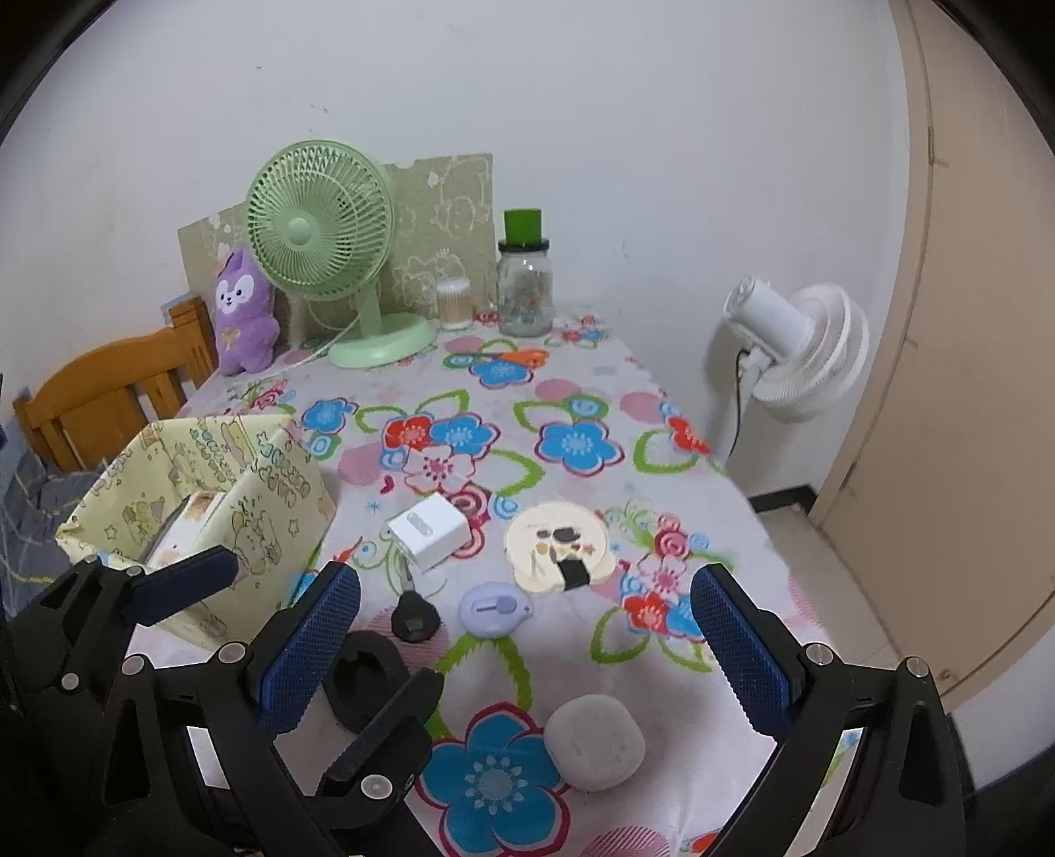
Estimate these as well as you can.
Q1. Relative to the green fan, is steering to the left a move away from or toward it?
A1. Toward.

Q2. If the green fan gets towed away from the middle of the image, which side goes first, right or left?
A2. Left.

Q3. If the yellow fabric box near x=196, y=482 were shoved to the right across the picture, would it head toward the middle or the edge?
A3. The middle.

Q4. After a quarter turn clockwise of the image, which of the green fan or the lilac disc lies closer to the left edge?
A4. The lilac disc.

